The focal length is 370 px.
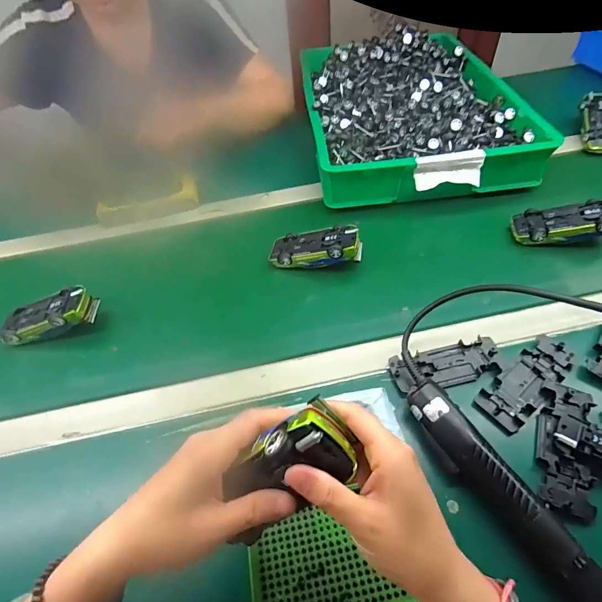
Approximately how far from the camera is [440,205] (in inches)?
24.11

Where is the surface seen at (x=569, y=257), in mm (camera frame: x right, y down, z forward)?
(383, -63, 530)

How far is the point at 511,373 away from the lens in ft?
1.335

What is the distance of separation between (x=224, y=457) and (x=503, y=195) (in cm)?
60.2

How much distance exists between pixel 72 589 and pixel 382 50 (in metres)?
0.914

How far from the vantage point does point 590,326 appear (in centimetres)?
43.2

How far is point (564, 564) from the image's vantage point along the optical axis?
28.1 centimetres

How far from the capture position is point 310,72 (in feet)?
2.632

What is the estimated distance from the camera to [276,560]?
0.311 meters

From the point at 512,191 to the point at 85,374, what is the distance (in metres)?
0.692

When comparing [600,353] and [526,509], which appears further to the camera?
[600,353]

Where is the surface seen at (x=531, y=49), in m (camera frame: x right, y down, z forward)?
(0.846, -0.925, 1.368)

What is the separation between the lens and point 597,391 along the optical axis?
0.392 metres

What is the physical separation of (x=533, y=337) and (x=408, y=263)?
7.71 inches

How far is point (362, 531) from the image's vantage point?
213 mm

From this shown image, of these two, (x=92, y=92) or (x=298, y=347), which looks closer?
(x=298, y=347)

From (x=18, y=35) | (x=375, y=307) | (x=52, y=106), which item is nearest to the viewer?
(x=375, y=307)

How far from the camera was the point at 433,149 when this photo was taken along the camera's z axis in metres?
0.622

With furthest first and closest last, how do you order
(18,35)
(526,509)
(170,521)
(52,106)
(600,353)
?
(52,106) → (18,35) → (600,353) → (526,509) → (170,521)

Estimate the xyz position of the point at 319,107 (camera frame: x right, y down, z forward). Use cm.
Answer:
(3.4, -35.2, 67.9)

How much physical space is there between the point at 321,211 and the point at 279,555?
1.557ft

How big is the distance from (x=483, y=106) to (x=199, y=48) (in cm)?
56.5

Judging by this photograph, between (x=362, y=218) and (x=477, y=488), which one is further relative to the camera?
(x=362, y=218)
